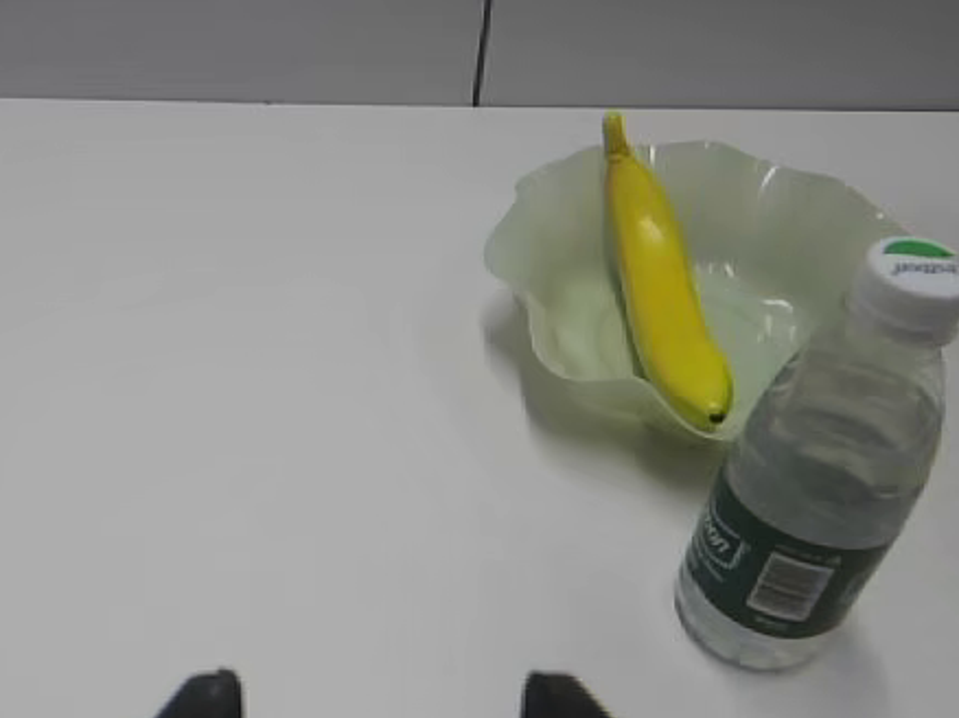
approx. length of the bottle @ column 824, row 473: 16.4 centimetres.
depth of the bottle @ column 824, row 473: 34.3 centimetres.
